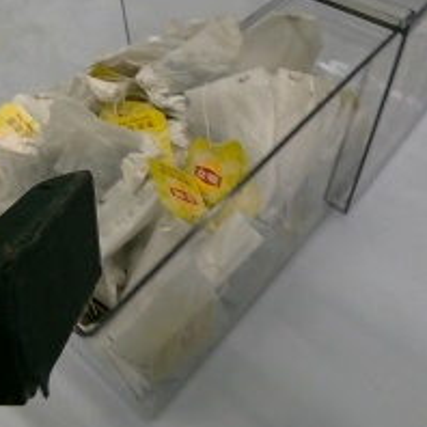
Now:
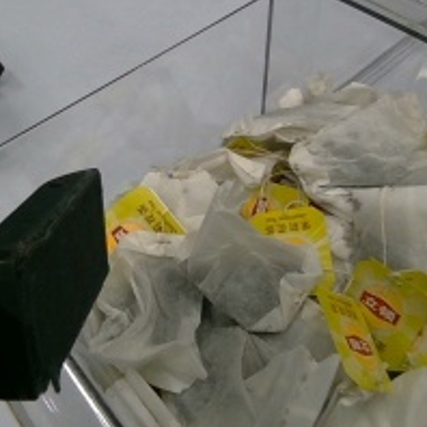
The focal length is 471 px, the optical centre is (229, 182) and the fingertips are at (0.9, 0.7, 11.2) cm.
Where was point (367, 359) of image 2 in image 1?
[190, 204]
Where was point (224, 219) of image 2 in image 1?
[66, 107]
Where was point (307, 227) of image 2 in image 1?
[151, 125]
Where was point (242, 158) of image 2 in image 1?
[99, 81]
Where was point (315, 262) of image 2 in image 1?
[152, 143]
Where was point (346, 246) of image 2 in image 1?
[184, 138]
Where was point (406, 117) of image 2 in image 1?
[227, 35]
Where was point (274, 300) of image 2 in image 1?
[118, 174]
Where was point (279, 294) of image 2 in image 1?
[121, 169]
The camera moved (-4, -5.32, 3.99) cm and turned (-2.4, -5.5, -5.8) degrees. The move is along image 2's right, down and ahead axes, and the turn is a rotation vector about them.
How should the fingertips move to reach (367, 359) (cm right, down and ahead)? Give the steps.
In image 1: (190, 204)
Lens distortion: small
Without the rotation = (190, 204) rotated by (2.4, 5.5, 5.8) degrees = (234, 182)
Parallax in y = 182 - 359 = -177 px
Pixels from centre = 182 - 182 = 0 px
Depth = (focal length * move down - pixels from centre * move ahead) / parallax = (471 * (-5.32) - 0 * 3.99) / (-177) = (-2505.72 - 0) / (-177) = -2505.72 / (-177) = 14.2 cm
Right of the camera = (x - centre x) * depth / focal length = (367 - 229) * 14.2 / 471 = 4.2 cm
Down from the camera = (y - centre y) * depth / focal length = (359 - 182) * 14.2 / 471 = 5.3 cm
From the fingertips = (right, down, depth) - fingertips = (4.2, 5.3, 14.2) - (0.9, 0.7, 11.2) = (3.3, 4.6, 3.0) cm
Between the fingers? no
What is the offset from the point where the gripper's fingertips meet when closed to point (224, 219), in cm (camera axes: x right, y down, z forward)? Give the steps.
In image 1: (66, 107)
Lens distortion: small
Without the rotation = (66, 107) rotated by (2.4, 5.5, 5.8) degrees = (123, 75)
Parallax in y = 75 - 219 = -144 px
Pixels from centre = 75 - 182 = -107 px
Depth = (focal length * move down - pixels from centre * move ahead) / parallax = (471 * (-5.32) - (-107) * 3.99) / (-144) = (-2505.72 - (-426.93)) / (-144) = -2078.79 / (-144) = 14.4 cm
Right of the camera = (x - centre x) * depth / focal length = (224 - 229) * 14.4 / 471 = -0.2 cm
Down from the camera = (y - centre y) * depth / focal length = (219 - 182) * 14.4 / 471 = 1.1 cm
From the fingertips = (right, down, depth) - fingertips = (-0.2, 1.1, 14.4) - (0.9, 0.7, 11.2) = (-1.1, 0.4, 3.2) cm
Between the fingers? no
